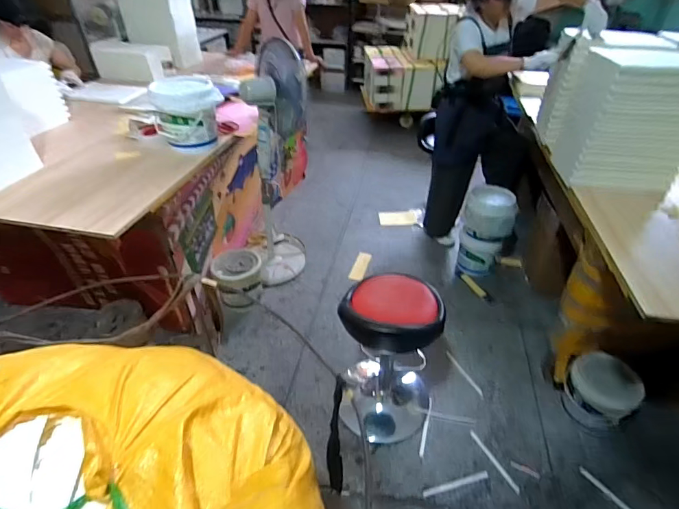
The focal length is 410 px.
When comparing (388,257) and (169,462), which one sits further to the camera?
(388,257)

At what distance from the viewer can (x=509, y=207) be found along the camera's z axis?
1.975 metres

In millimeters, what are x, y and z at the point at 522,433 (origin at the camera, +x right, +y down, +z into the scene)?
(719, 705, 1559)

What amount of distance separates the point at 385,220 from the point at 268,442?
7.299 ft

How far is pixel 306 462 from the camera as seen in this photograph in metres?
0.628

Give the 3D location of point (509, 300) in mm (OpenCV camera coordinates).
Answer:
(883, 239, 2072)

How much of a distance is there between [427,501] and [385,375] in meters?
0.447

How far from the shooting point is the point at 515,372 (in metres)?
1.785

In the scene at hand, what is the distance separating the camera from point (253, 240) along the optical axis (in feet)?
8.103

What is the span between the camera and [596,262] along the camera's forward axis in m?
1.358

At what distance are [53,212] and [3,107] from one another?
408 millimetres

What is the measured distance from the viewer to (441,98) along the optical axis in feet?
6.711

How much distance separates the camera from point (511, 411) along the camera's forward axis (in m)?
1.625

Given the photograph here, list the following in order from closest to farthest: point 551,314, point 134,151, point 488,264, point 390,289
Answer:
point 390,289, point 134,151, point 551,314, point 488,264

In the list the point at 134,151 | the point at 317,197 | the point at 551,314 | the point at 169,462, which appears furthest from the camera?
the point at 317,197

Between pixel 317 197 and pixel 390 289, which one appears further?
pixel 317 197

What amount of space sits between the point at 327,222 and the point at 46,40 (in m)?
1.806

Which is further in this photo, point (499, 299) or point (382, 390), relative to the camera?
point (499, 299)

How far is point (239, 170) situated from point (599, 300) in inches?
65.85

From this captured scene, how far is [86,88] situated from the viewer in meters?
2.251

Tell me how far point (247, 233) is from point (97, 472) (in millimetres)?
2030

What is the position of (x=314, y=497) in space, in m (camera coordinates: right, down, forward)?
(-0.035, 0.353, 0.590)

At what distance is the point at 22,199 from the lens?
1.421 metres
